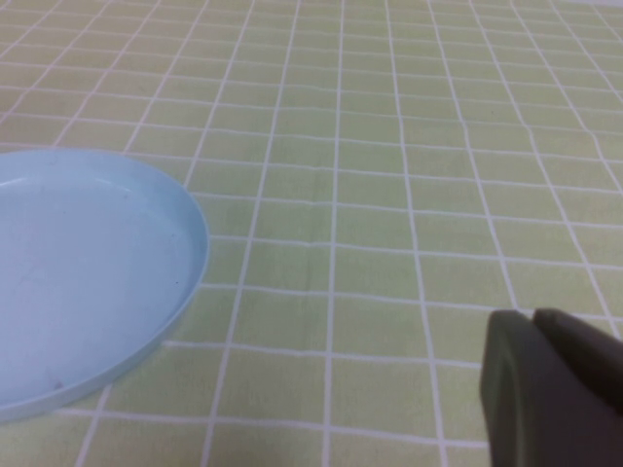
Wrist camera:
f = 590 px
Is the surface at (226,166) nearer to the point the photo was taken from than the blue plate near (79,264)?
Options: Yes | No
No
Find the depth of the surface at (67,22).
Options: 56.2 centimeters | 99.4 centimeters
56.2 centimeters
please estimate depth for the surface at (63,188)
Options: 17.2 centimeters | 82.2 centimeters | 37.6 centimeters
37.6 centimeters
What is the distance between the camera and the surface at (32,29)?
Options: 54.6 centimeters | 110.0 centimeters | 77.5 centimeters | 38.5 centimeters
54.6 centimeters
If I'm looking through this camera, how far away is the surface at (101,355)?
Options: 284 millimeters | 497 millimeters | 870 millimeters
284 millimeters
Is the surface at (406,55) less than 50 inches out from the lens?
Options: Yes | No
Yes
